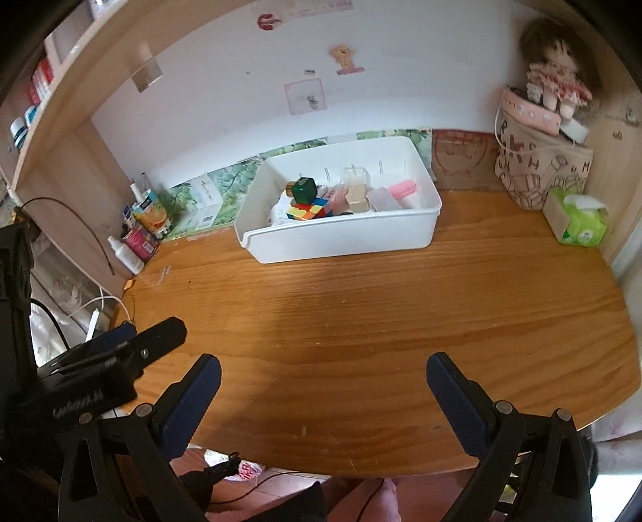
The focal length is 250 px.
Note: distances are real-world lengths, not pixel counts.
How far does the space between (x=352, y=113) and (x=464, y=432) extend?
509 mm

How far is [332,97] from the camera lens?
37.3 centimetres

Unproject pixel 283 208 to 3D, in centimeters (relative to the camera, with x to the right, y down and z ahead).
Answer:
(-7.9, -14.3, 45.1)

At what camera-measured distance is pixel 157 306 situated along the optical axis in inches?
17.42

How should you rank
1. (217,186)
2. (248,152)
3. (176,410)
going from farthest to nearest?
(217,186)
(248,152)
(176,410)

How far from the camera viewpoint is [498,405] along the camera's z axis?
0.207ft

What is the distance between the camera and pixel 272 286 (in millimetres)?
395

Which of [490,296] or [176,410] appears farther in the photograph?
[490,296]

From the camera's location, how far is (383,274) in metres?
0.359

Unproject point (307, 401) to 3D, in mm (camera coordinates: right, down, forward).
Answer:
(-21, 145, 280)

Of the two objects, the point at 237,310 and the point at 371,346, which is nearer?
the point at 371,346

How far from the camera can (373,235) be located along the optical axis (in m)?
0.346

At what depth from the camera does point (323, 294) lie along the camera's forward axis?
364 mm

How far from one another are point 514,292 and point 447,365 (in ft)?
0.980

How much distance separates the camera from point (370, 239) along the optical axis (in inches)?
13.94

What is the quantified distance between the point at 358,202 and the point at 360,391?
31.5cm

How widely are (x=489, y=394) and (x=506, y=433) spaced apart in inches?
9.53

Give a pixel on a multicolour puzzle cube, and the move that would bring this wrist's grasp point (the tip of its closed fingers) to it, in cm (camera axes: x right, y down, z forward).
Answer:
[307,210], offset (-3.0, -15.7, 26.5)
